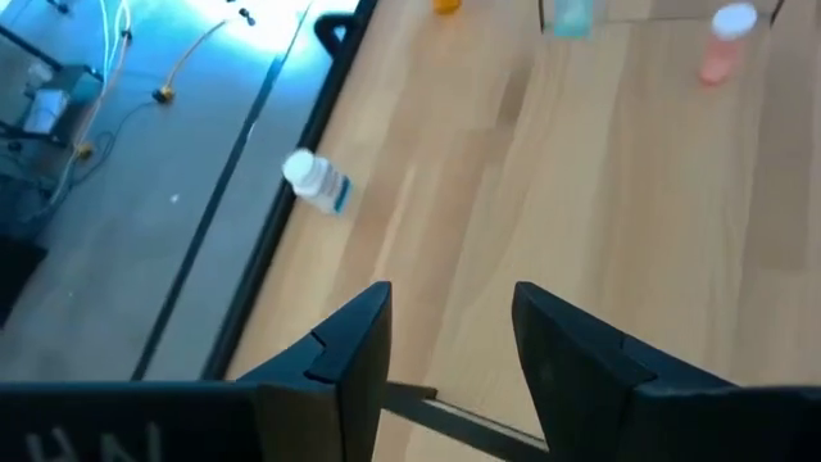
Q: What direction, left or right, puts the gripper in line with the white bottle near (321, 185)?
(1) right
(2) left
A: (2) left
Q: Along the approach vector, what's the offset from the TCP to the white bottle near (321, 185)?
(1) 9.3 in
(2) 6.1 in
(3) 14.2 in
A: (3) 14.2 in
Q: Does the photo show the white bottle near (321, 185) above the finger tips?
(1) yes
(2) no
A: (1) yes
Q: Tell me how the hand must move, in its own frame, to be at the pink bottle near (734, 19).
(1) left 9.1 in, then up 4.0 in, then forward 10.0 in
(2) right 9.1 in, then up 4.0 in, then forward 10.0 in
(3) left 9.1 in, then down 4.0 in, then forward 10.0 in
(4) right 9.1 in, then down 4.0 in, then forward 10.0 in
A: (2) right 9.1 in, then up 4.0 in, then forward 10.0 in
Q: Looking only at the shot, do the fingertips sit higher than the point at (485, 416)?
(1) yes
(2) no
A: (1) yes
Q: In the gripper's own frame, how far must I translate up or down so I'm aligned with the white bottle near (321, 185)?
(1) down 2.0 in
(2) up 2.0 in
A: (1) down 2.0 in
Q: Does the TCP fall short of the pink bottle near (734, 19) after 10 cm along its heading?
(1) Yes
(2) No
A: (1) Yes
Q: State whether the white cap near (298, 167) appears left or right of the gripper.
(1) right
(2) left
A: (2) left
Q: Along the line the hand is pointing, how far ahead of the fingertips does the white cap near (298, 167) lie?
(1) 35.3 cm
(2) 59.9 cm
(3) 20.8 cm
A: (1) 35.3 cm
